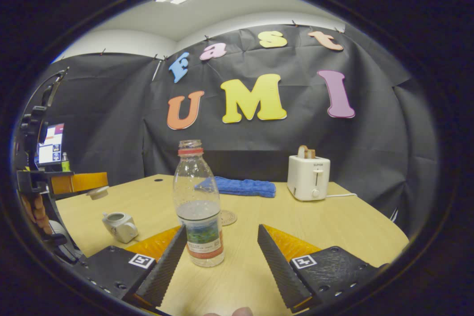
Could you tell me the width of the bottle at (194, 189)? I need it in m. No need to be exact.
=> Approx. 0.05 metres
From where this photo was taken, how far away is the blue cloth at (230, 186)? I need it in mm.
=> Approx. 624 millimetres
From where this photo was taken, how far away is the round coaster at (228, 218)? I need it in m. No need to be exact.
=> Approx. 0.38 metres
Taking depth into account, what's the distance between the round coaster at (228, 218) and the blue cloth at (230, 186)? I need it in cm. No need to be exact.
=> Approx. 25 centimetres
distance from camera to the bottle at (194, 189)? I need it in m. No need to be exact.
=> Approx. 0.16 metres
